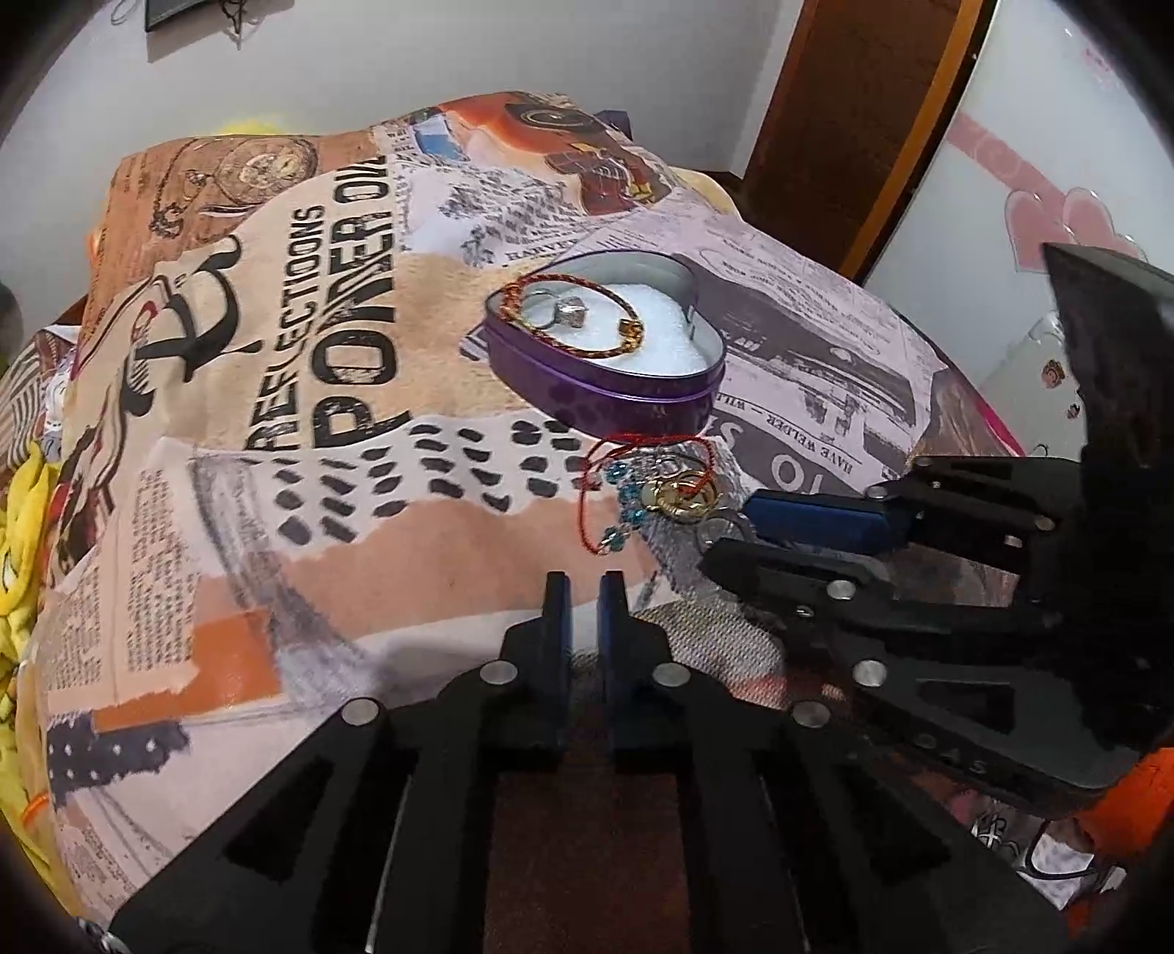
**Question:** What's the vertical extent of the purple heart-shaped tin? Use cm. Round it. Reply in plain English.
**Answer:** Its top is 2 cm up.

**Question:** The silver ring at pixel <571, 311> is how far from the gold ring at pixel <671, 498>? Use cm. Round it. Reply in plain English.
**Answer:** About 9 cm.

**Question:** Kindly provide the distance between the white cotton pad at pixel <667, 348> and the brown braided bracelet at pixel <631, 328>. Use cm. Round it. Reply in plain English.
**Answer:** Close to 2 cm.

